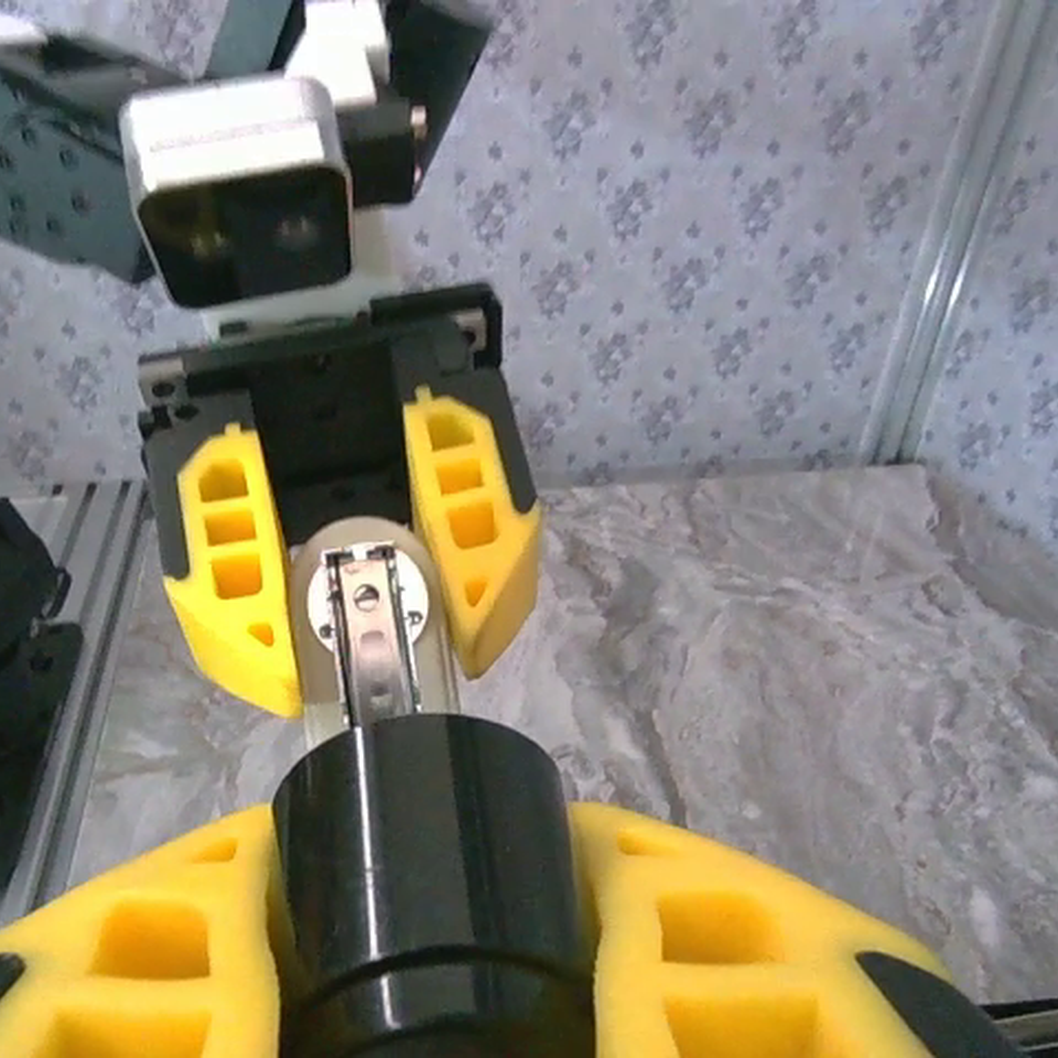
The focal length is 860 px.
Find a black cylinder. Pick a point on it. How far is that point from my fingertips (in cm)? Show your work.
Where the fingertips would meet: pixel (435, 856), depth: about 9.3 cm
Black cylinder: pixel (439, 946), depth: about 6.3 cm
Forward = object depth - fingertip depth = 6.3 - 9.3 = -3.0 cm
Right of the fingertips: about 0.0 cm
Down from the fingertips: about -0.5 cm
Straight-line distance = sqrt(forward^2 + right^2 + down^2) = sqrt((-3.0)^2 + 0.0^2 + (-0.5)^2) = 3.0 cm
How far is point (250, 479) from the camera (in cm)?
19.5
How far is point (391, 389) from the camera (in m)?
0.23
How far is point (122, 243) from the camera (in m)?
0.28
